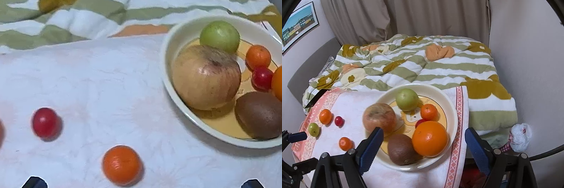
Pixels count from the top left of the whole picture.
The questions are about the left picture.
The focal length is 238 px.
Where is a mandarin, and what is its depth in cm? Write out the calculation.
Pixel: (122, 165)
Edges: (112, 147), (131, 185)
Size in pixels = √((131 - 112)² + (185 - 147)²) = 42 px
Actual size ≈ 4.0 cm
Distance = focal length × actual size / size in pixels = 238 × 4.0 / 42 = 22.7 cm
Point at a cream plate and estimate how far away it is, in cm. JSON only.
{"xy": [174, 86], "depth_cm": 24.8}
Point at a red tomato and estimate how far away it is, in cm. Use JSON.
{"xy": [45, 122], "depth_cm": 23.3}
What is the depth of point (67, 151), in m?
0.24
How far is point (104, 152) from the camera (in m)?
0.24
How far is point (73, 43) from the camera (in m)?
0.34
